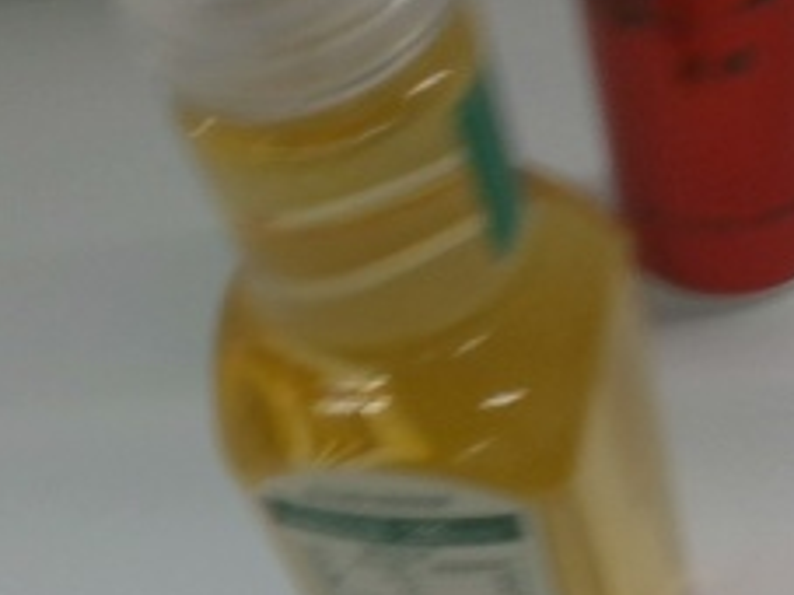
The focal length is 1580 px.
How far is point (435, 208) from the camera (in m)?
0.195
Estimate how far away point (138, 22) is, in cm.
18.0
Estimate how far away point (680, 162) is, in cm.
35.5
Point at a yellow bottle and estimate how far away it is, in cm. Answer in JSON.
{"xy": [438, 418], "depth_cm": 21.4}
